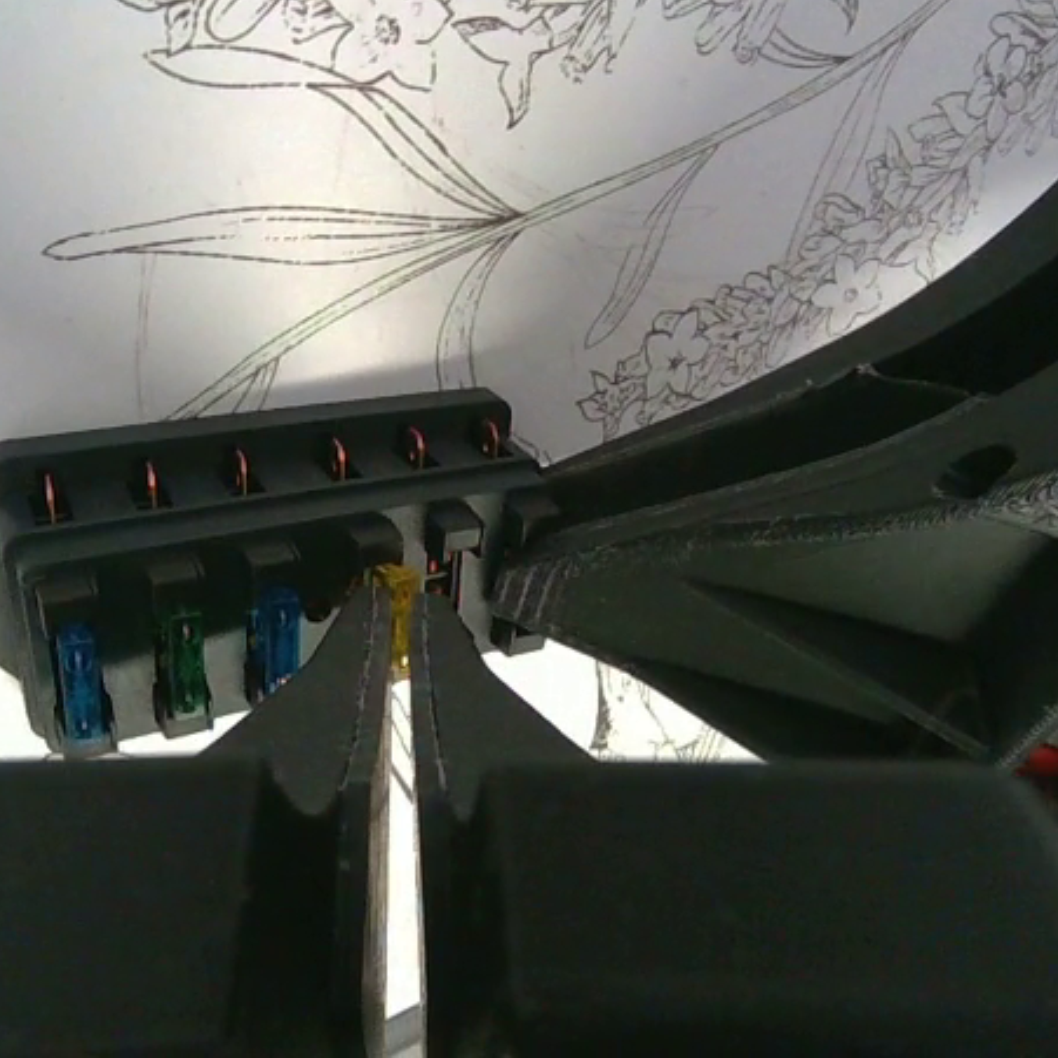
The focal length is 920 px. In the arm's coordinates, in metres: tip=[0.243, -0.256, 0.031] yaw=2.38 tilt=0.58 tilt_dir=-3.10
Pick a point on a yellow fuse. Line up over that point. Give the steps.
Yellow fuse: at (397, 578)
Going straight down, the gripper lands at: (304, 515)
Error right in the image ≈ 0.005 m
Error up in the image ≈ 0.003 m
Image right, in the arm's axes = (cos(yaw), sin(yaw)) = (cos(2.38), sin(2.38)) = (-0.724, 0.690)
Image up, in the arm's axes = (-sin(yaw), cos(yaw)) = (-0.690, -0.724)
Move = error right * image right + error up * image up = 0.005 * (-0.724, 0.690) + 0.003 * (-0.690, -0.724) = (-0.006, 0.001) m
New position = tip + move = (0.243, -0.256) + (-0.006, 0.001) = (0.237, -0.255) m
Length of the move = sqrt((-0.006)^2 + 0.001^2) = 0.006 m
Lined up before moving (within 0.02 m)? 0.006 < 0.02, so yes
